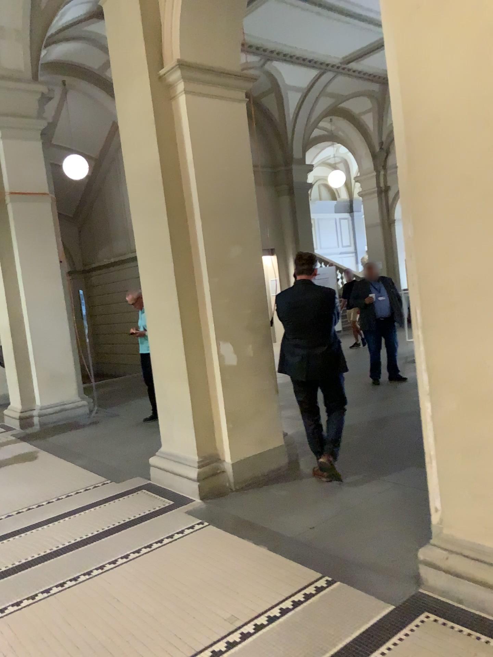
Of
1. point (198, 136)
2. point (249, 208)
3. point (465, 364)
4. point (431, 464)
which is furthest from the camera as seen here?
point (249, 208)

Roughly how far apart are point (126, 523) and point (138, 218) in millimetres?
2323

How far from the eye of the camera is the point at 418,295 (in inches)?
102

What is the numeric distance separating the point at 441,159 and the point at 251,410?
2622 millimetres

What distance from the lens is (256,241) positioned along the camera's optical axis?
4484 millimetres

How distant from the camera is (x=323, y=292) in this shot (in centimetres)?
408

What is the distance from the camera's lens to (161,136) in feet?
13.7

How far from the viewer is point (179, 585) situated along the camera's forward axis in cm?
289

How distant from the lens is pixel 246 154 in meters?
4.38

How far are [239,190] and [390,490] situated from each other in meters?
2.53

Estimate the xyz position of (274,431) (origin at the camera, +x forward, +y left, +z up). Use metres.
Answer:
(4.55, -0.23, -0.87)

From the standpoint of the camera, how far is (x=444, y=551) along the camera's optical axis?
254cm

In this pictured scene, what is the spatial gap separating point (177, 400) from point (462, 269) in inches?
103

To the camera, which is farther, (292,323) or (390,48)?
(292,323)

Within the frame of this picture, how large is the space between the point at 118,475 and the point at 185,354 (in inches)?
59.1

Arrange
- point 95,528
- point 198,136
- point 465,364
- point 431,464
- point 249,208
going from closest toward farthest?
point 465,364, point 431,464, point 95,528, point 198,136, point 249,208

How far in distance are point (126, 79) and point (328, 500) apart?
349cm

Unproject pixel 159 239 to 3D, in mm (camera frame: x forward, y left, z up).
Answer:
(4316, 696, 693)

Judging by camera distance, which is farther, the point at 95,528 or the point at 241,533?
the point at 95,528

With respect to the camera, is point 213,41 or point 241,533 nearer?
point 241,533

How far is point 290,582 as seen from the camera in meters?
2.80

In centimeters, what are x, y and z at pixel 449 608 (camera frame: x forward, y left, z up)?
(243, -90, -125)

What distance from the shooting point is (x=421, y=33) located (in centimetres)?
237
